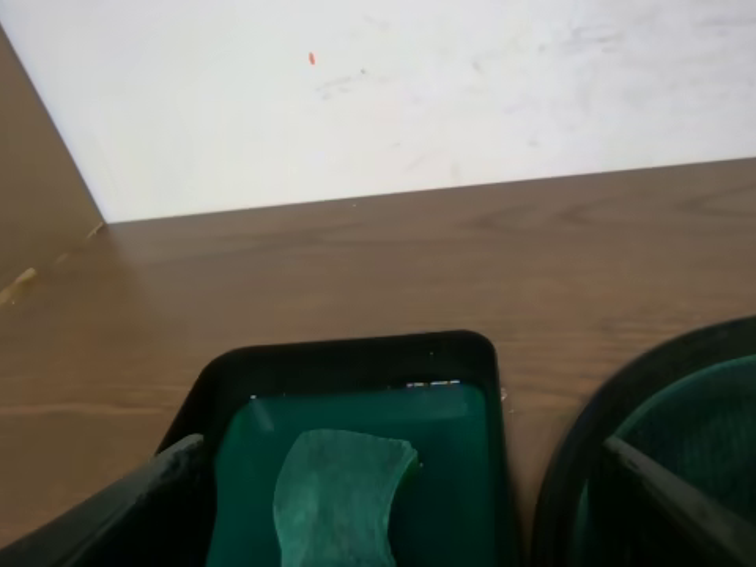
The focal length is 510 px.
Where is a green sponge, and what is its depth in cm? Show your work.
Location: (345, 466)
Edge pixels: (274, 498), (392, 498)
Span in the image = 392 - 274 = 118 px
True span ≈ 6.0 cm
Distance from the camera = focal length · true span / span in the image = 510 · 6.0 / 118 = 25.9 cm
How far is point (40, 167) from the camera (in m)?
0.629
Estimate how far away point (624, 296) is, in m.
0.386
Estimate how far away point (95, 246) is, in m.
0.659
